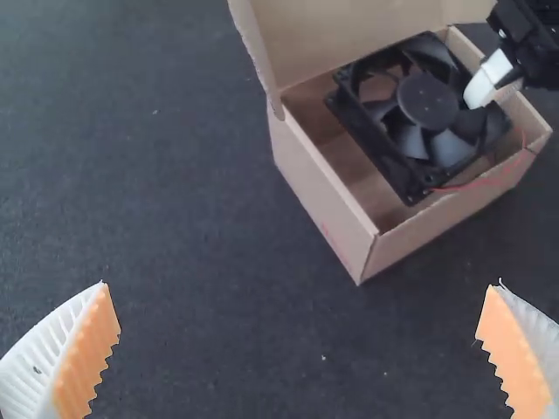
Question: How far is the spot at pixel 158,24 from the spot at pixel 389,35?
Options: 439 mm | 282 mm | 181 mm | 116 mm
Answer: 282 mm

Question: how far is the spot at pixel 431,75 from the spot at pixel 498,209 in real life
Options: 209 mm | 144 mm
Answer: 144 mm

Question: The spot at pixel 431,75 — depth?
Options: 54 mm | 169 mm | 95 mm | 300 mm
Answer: 300 mm

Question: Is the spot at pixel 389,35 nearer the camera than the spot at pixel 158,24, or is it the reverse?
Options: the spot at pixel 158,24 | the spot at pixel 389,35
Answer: the spot at pixel 389,35

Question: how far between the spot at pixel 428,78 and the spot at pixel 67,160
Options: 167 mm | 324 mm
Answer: 324 mm

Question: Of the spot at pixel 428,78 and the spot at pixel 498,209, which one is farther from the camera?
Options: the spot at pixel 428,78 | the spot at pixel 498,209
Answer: the spot at pixel 498,209

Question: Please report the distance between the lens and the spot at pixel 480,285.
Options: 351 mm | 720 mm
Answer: 351 mm

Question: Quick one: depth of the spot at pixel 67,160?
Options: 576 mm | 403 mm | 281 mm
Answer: 403 mm

